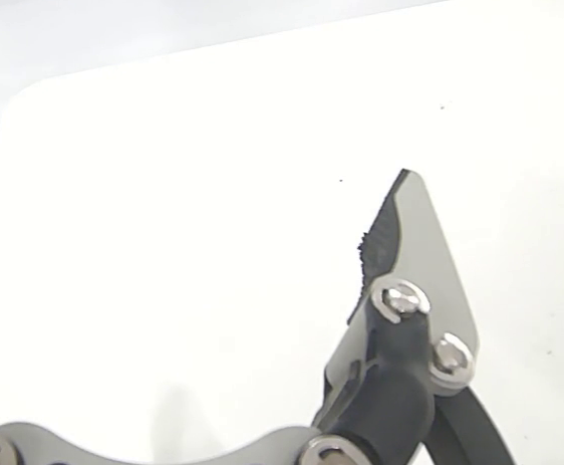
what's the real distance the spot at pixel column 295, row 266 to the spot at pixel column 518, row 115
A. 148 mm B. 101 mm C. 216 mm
C
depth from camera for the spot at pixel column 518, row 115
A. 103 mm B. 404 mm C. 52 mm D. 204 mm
B
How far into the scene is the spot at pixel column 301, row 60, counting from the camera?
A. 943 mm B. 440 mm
B
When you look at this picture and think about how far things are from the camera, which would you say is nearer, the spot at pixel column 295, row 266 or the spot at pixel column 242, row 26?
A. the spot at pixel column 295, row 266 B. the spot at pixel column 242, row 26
A
